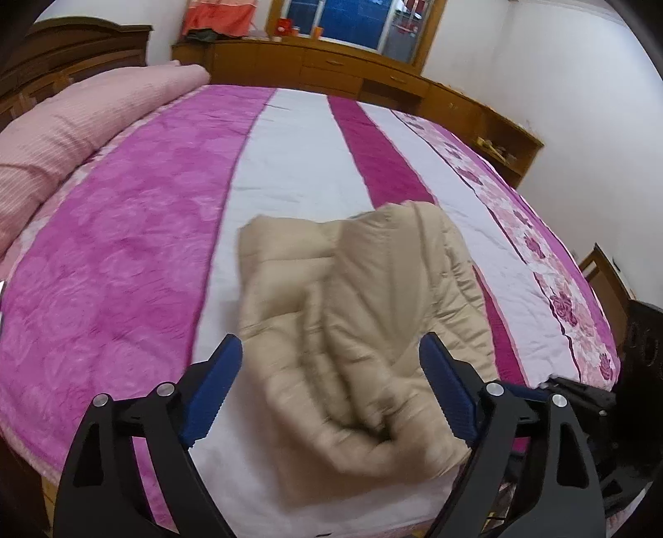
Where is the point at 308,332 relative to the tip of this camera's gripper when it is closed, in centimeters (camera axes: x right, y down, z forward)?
(-1.4, 0.6, 3.6)

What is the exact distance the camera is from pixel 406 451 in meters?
0.112

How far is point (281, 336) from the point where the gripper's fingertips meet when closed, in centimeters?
5.3

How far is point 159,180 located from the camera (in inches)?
16.19

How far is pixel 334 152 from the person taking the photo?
2.043 ft

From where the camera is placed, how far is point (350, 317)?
16.1cm

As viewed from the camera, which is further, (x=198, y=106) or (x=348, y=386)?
(x=198, y=106)

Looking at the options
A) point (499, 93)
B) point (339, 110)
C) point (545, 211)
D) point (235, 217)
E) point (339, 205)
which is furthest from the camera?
point (499, 93)

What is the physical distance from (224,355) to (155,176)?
1.679 ft

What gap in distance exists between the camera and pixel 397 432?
12.4 cm

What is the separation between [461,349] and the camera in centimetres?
19.0

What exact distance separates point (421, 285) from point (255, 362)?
12.6 cm

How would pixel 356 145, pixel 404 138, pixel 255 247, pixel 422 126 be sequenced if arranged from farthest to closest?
1. pixel 422 126
2. pixel 404 138
3. pixel 356 145
4. pixel 255 247

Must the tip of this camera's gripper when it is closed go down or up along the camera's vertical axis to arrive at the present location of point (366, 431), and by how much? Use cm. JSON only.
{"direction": "down", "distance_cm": 6.6}

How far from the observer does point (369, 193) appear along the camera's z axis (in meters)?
0.517

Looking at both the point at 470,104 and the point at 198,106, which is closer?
the point at 198,106

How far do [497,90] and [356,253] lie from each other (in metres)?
2.823

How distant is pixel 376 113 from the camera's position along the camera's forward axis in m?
1.134

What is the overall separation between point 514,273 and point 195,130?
0.906 m

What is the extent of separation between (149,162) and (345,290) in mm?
576

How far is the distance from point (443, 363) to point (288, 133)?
735 mm

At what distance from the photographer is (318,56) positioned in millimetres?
1496

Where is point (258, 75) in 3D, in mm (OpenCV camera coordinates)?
(-568, -1572, 1555)

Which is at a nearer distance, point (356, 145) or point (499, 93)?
point (356, 145)

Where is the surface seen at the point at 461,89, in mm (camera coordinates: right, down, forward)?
(1399, -1925, 1925)

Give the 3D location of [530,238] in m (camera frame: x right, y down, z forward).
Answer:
(0.616, -0.101, 0.602)

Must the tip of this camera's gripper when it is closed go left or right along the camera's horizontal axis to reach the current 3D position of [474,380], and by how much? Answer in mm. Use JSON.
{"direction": "right", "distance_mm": 51}
